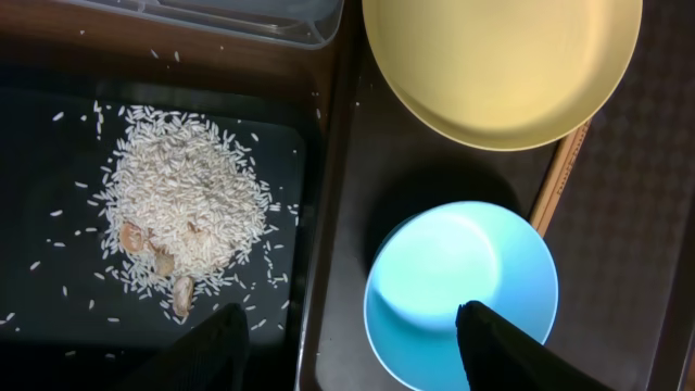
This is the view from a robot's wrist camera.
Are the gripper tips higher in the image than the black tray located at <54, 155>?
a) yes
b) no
b
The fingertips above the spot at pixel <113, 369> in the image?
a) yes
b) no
a
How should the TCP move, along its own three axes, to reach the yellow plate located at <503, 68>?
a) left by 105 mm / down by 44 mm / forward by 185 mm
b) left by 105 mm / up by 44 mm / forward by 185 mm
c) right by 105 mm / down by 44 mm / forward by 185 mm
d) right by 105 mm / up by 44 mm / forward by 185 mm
d
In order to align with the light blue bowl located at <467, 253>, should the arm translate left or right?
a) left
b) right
b
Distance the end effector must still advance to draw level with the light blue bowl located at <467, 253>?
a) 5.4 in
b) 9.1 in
a
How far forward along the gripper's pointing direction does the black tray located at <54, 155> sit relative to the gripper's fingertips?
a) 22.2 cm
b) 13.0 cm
b
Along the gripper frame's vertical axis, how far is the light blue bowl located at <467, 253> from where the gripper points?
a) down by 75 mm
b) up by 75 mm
a
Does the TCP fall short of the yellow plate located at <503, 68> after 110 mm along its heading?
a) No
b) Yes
b
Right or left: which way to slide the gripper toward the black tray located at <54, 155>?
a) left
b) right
a
